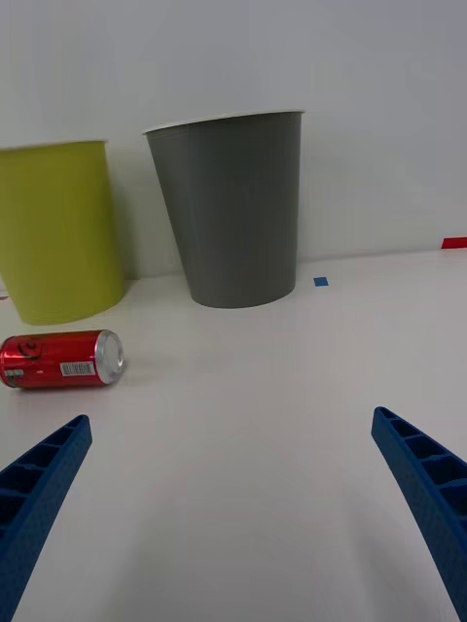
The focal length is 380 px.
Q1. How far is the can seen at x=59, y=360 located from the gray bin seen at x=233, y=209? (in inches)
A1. 9.8 inches

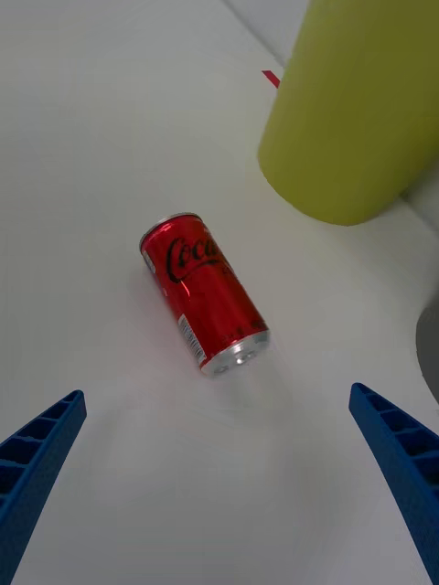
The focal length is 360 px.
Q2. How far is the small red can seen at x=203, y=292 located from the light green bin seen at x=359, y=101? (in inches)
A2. 7.5 inches

